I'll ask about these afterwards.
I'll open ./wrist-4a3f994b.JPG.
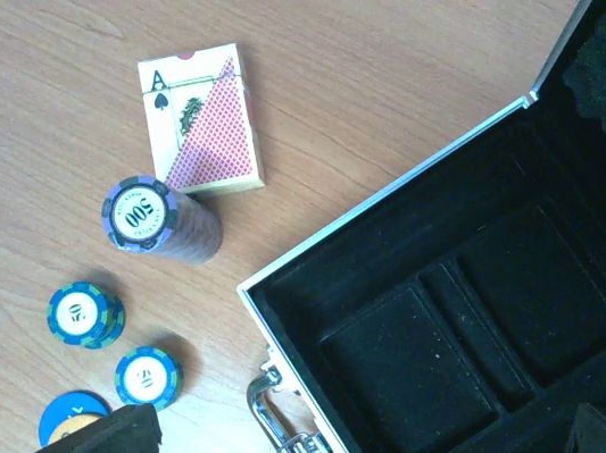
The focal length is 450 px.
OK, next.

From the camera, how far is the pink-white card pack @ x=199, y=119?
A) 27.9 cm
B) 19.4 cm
A) 27.9 cm
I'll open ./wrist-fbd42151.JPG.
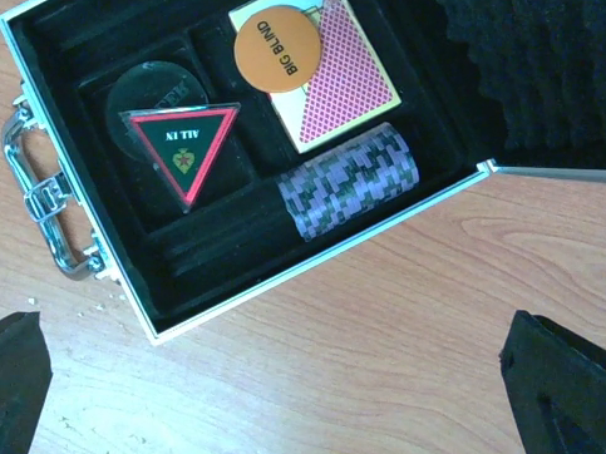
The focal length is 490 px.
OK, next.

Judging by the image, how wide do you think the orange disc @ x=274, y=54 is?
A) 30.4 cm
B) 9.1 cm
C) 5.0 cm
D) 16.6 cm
C) 5.0 cm
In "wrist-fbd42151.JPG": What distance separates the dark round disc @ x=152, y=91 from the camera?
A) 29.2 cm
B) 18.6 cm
A) 29.2 cm
